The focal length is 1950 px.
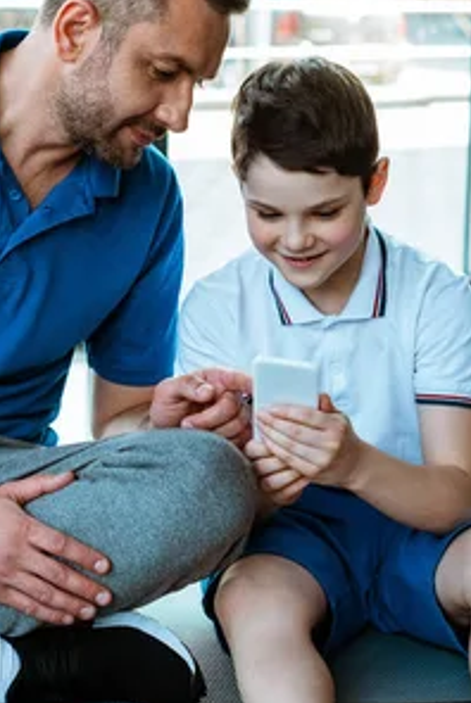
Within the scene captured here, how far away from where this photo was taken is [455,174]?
17.8 ft

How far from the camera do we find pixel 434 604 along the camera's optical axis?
2.31 metres

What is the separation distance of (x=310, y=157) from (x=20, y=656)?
2.14 feet

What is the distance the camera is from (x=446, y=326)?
90.4 inches

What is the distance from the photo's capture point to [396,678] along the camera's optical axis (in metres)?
2.38

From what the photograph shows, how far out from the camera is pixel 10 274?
2294 millimetres

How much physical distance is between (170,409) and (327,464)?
26cm

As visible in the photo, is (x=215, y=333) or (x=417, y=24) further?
(x=417, y=24)

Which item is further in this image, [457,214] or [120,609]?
[457,214]

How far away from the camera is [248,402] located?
2328mm

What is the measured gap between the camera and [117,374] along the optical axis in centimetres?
248

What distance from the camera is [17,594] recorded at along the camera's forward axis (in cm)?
216

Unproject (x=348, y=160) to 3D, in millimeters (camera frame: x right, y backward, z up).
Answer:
(129, -2223, 218)

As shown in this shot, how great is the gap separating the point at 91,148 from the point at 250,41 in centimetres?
276

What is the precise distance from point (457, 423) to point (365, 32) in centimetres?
312

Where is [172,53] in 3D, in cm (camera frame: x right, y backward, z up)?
(-7, -218, 34)

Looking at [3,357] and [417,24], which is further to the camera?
[417,24]

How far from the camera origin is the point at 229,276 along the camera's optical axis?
93.8 inches

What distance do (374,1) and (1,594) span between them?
11.0 feet

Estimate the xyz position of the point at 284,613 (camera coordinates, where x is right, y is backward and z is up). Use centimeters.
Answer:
(5, -215, -28)

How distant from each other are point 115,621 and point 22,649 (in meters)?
0.11
